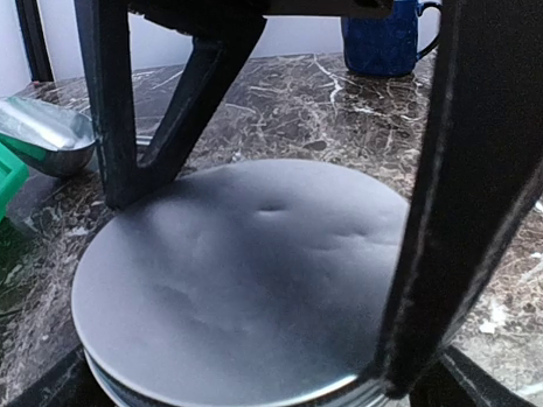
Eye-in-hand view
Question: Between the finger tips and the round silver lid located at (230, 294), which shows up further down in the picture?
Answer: the finger tips

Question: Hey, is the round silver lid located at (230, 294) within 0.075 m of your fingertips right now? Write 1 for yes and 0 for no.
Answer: 1

